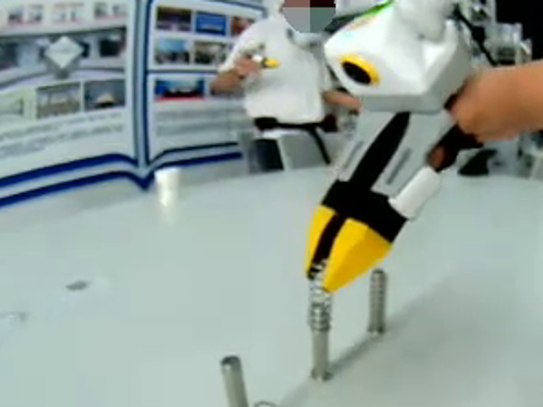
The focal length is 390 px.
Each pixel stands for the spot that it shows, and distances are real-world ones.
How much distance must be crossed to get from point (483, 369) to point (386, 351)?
82mm

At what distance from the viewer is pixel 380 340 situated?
30.8 cm

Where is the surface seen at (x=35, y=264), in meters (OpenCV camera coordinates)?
(-0.413, 0.084, 0.578)

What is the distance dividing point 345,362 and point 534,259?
14.84 inches

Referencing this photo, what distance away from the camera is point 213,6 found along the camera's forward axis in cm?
247.7

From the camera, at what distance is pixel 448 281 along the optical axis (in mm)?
416

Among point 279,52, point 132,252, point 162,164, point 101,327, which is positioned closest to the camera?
point 101,327

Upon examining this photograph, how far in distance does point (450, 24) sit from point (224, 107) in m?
2.630

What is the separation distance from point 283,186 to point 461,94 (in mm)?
915

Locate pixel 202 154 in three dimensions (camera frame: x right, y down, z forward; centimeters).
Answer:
(-48.1, -34.2, 266.4)

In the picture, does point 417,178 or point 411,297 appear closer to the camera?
point 417,178

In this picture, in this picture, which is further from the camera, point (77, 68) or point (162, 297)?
point (77, 68)

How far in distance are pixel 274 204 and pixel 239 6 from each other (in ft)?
7.520

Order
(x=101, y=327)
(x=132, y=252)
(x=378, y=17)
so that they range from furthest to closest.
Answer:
(x=132, y=252) > (x=101, y=327) > (x=378, y=17)

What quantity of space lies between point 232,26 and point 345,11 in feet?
2.763

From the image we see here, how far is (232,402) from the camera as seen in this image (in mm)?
201

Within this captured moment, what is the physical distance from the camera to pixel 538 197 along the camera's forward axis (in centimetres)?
95.9

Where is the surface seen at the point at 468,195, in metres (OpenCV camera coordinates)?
(0.533, -0.036, 0.966)

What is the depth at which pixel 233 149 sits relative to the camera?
285.0cm

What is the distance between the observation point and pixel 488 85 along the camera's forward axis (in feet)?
0.726

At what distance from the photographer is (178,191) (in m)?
1.047

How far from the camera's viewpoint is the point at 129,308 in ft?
1.322

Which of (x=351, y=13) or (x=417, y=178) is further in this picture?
(x=351, y=13)
